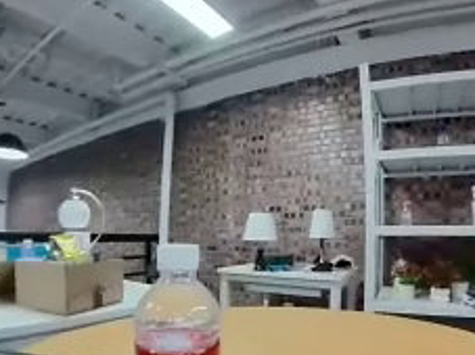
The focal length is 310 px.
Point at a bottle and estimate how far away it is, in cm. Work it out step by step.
Pixel: (174, 322)
Edge pixels: (137, 310), (218, 310)
Size in pixels = 218 − 137 = 81 px
Real size ≈ 5.8 cm
Depth = focal length × real size ÷ size in pixels = 310 × 5.8 ÷ 81 = 22.2 cm
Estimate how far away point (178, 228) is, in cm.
330.0
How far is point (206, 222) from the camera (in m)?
3.133
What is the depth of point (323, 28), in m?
2.195
